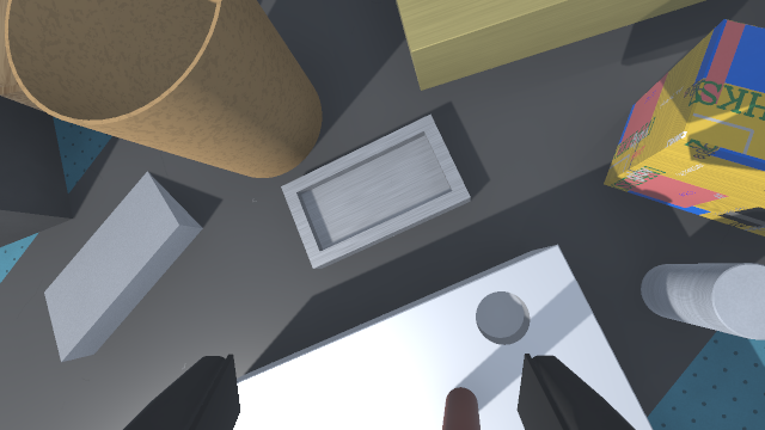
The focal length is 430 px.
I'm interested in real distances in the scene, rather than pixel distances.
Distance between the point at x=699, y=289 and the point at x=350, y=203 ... 175 millimeters
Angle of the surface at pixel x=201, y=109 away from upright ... 3 degrees
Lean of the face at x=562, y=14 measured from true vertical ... 0 degrees
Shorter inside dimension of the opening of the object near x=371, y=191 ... 39 millimeters
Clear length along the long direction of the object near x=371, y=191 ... 84 millimeters
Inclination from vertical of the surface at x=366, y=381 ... 90 degrees
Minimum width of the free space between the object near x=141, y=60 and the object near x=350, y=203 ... 12 millimeters
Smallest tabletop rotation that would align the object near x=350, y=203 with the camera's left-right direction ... 23 degrees
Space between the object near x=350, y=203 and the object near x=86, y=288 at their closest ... 66 millimeters
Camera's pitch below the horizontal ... 77 degrees
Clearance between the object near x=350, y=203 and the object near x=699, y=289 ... 101 millimeters
